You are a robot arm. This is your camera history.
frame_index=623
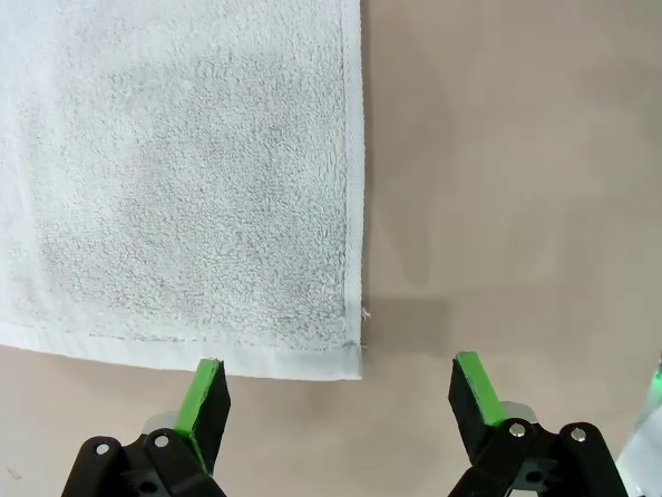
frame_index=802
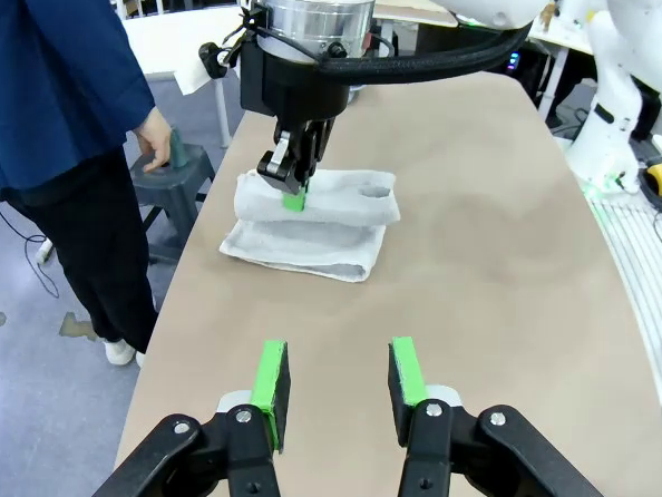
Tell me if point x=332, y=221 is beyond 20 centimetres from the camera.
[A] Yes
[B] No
[A] Yes
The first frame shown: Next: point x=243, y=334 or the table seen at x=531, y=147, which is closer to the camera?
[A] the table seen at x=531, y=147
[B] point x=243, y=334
[A] the table seen at x=531, y=147
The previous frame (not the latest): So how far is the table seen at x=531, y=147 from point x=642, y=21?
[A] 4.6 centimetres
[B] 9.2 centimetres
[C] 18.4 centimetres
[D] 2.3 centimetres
[B] 9.2 centimetres
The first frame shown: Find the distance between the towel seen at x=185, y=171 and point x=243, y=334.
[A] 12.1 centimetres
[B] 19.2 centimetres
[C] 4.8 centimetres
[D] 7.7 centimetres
[D] 7.7 centimetres
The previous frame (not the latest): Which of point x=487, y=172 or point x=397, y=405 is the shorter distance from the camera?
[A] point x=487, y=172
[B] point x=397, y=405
[A] point x=487, y=172
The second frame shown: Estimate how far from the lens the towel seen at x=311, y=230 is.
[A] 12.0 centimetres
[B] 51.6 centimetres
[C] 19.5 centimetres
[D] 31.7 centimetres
[B] 51.6 centimetres
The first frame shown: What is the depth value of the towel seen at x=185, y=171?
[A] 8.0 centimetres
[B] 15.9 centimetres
[B] 15.9 centimetres
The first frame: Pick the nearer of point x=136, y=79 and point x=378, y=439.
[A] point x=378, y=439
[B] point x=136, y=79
[B] point x=136, y=79
